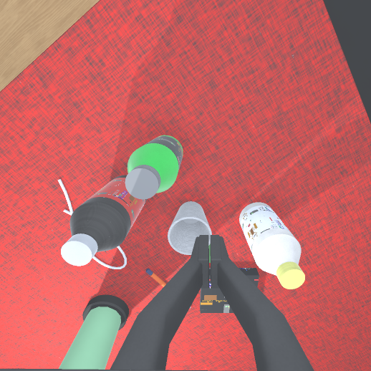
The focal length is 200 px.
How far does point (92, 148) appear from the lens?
34.8 centimetres

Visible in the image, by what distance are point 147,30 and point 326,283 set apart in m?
0.576

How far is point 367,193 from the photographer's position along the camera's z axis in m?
0.348

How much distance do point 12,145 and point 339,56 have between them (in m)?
0.522

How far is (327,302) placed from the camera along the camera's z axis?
0.436 meters

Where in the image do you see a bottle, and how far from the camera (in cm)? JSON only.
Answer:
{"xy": [101, 222], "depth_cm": 24.0}

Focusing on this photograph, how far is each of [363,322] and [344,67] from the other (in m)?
0.565

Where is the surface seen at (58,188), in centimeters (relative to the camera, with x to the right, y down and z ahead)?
(-21.4, 0.4, 37.4)

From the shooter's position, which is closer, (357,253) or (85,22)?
(85,22)

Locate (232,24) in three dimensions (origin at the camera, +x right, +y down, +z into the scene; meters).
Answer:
(0.067, -0.226, 0.278)

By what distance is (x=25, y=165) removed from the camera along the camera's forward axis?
363mm

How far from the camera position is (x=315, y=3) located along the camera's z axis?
0.263 metres

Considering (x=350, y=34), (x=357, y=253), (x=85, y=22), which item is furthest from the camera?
(x=350, y=34)

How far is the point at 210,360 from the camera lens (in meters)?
0.510

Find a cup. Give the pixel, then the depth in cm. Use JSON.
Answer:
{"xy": [188, 228], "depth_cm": 36.8}

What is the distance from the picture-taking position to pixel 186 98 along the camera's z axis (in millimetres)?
314

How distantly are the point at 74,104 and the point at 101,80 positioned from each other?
0.187 feet

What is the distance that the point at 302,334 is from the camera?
47.2cm

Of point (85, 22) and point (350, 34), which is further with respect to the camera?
point (350, 34)
